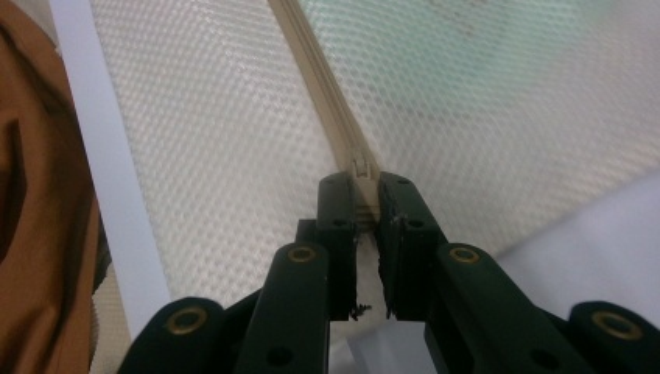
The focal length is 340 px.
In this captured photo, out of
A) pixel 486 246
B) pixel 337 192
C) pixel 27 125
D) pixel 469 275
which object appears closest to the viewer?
pixel 469 275

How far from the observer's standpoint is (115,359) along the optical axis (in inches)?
7.29

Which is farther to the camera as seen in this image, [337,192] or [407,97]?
[407,97]

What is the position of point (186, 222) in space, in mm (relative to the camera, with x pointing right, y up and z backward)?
(-59, -15, -139)

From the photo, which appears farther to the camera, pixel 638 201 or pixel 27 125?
pixel 27 125

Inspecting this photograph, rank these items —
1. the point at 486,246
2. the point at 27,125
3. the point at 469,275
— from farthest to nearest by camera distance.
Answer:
the point at 27,125, the point at 486,246, the point at 469,275

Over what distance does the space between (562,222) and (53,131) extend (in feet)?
0.947

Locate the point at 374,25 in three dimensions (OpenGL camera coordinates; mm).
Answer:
(21, 76, -159)

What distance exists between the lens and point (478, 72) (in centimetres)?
15.1

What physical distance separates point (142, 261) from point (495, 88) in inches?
6.56

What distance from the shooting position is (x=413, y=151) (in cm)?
14.0

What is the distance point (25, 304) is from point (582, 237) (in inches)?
10.88

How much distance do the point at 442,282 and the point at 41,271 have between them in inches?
8.83

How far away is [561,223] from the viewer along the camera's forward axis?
0.135 m

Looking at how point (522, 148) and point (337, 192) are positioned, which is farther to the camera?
point (522, 148)

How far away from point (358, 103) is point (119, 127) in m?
0.110

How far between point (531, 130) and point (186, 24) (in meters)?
0.166

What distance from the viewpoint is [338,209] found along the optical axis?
0.273 feet

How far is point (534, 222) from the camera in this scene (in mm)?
132

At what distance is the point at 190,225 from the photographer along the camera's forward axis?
5.44 inches

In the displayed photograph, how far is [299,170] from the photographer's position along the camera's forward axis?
140mm

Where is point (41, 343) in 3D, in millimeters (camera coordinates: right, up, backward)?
(-161, -87, -188)

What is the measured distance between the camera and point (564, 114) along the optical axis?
0.143 meters
